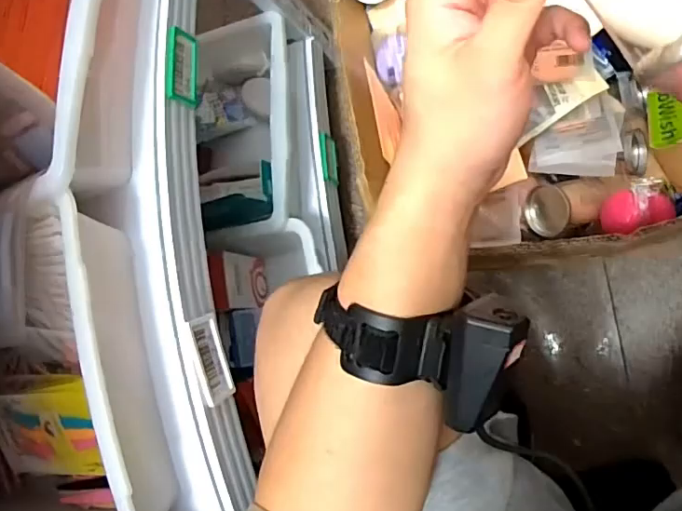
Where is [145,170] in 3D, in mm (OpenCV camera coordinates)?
(-178, -69, 485)

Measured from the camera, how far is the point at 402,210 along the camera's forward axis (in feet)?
0.843

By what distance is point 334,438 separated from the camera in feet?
0.948

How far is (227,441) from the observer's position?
47.0cm

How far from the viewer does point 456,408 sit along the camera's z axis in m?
0.283

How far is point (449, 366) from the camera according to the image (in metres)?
0.277

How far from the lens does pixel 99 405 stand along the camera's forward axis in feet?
1.224

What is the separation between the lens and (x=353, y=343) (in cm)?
28.1

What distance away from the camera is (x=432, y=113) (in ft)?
0.745

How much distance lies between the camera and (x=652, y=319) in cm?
76.5
